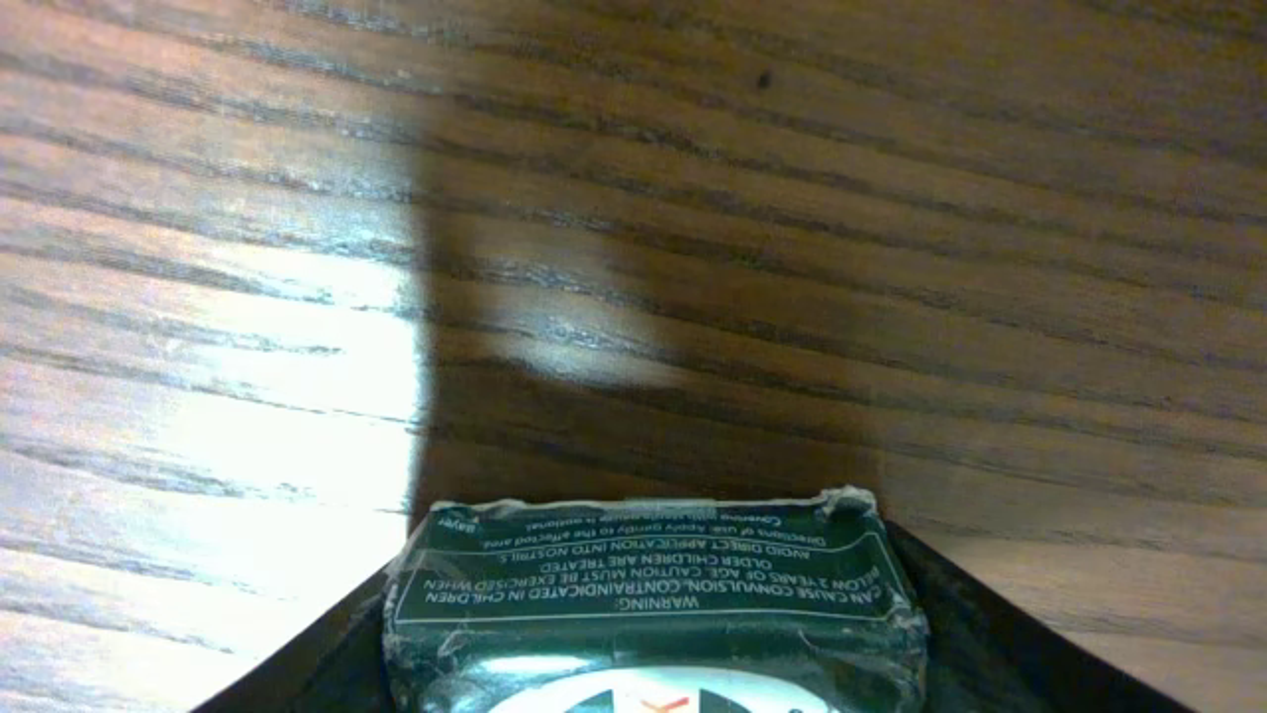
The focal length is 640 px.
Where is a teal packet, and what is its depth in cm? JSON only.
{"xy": [640, 605], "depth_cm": 6.8}
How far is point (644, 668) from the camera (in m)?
0.066
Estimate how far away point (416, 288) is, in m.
0.076
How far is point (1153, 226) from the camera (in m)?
0.074
